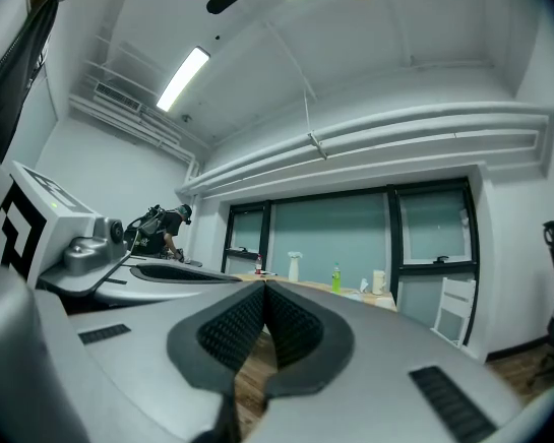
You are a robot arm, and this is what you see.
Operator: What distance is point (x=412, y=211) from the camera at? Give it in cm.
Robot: roughly 133.0 cm
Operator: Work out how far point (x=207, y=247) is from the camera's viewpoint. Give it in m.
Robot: roughly 2.585 m
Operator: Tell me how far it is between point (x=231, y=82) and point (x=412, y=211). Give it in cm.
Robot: roughly 290.7 cm
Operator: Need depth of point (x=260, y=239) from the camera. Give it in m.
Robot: roughly 2.304 m
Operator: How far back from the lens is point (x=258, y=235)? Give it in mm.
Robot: roughly 2457 mm
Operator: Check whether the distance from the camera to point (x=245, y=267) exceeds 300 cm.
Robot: no
